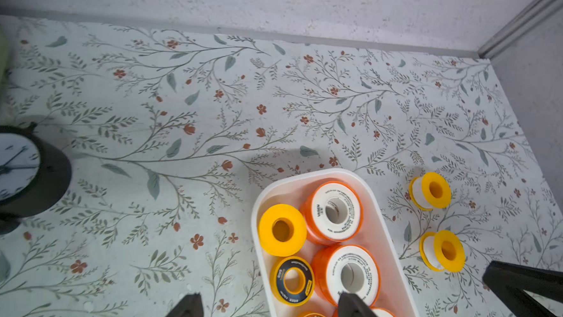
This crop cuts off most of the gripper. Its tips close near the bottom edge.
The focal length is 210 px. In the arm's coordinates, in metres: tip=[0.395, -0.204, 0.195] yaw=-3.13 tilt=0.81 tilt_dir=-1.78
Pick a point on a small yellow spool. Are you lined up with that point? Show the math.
Small yellow spool: pixel (442, 248)
Spot straight below the gripper: (242, 274)
Gap right in the image ≈ 0.312 m
Gap up in the image ≈ 0.031 m
Image right, in the arm's axes = (cos(yaw), sin(yaw)) = (cos(-3.13), sin(-3.13)) = (-1.000, -0.012)
Image up, in the arm's axes = (-sin(yaw), cos(yaw)) = (0.012, -1.000)
Move = gap right · image right + gap up · image up = 0.312 · (-1.000, -0.012) + 0.031 · (0.012, -1.000) = (-0.312, -0.035) m
New position = tip + move = (0.395, -0.204) + (-0.312, -0.035) = (0.083, -0.239) m
Length of the move = √((-0.312)² + (-0.035)²) = 0.314 m
Lined up (within 0.02 m)? 0.314 ≥ 0.02, so no
